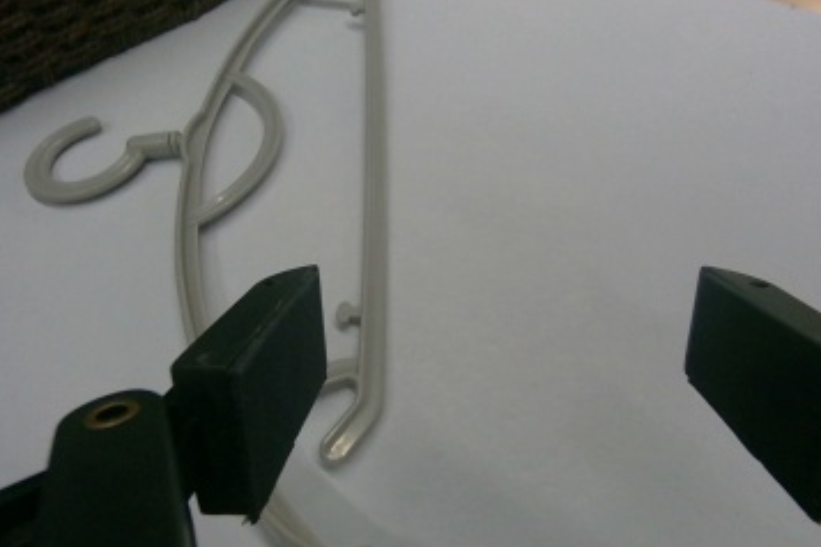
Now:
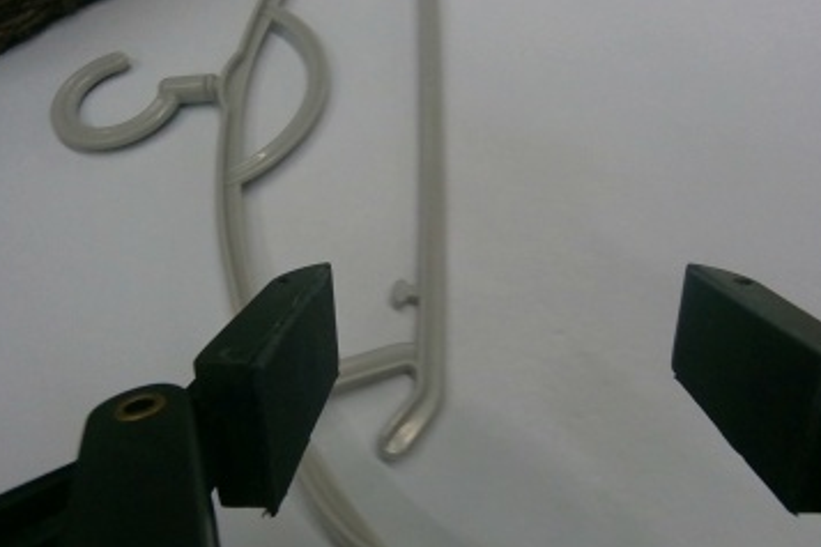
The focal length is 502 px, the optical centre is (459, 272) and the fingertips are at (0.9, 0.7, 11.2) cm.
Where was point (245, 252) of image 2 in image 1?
[200, 287]
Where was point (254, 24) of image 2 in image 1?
[216, 87]
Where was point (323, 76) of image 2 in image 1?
[277, 131]
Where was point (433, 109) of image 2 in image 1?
[378, 153]
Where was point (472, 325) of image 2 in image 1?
[410, 339]
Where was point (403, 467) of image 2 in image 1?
[344, 474]
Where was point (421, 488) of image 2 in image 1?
[364, 495]
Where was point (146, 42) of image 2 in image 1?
[116, 108]
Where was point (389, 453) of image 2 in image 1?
[330, 460]
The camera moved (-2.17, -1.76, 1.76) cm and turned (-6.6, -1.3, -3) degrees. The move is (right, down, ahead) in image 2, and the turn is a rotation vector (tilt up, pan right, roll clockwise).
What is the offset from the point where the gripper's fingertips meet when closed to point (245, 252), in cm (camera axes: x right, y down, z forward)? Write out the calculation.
In image 1: (200, 287)
Lens distortion: small
With the camera's turn undone = (200, 287) rotated by (6.6, 1.3, 3) degrees = (214, 216)
Shift in y = 216 − 252 = -36 px
Pixels from centre = 216 − 272 = -56 px
Depth = (focal length × move down − pixels from centre × move ahead) / shift = (502 × (-1.76) − (-56) × 1.76) / (-36) = (-883.52 − (-98.56)) / (-36) = -784.96 / (-36) = 21.8 cm
Right of the camera = (x − centre x) × depth / focal length = (245 − 459) × 21.8 / 502 = -9.3 cm
Down from the camera = (y − centre y) × depth / focal length = (252 − 272) × 21.8 / 502 = -0.9 cm
From the fingertips = (right, down, depth) − fingertips = (-9.3, -0.9, 21.8) − (0.9, 0.7, 11.2) = (-10.2, -1.6, 10.6) cm
If I closed now, would that point be between the fingertips? no
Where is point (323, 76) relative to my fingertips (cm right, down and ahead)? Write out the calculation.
In image 1: (277, 131)
Lens distortion: small
With the camera's turn undone = (277, 131) rotated by (6.6, 1.3, 3) degrees = (292, 58)
Shift in x = 292 − 323 = -31 px
Pixels from centre = 292 − 459 = -167 px
Depth = (focal length × move right − pixels from centre × move ahead) / shift = (502 × (-2.17) − (-167) × 1.76) / (-31) = (-1089.34 − (-293.92)) / (-31) = -795.42 / (-31) = 25.7 cm
Right of the camera = (x − centre x) × depth / focal length = (323 − 459) × 25.7 / 502 = -7.0 cm
Down from the camera = (y − centre y) × depth / focal length = (76 − 272) × 25.7 / 502 = -10.0 cm
From the fingertips = (right, down, depth) − fingertips = (-7.0, -10.0, 25.7) − (0.9, 0.7, 11.2) = (-7.9, -10.7, 14.5) cm
If I closed now, would that point be between the fingertips? no
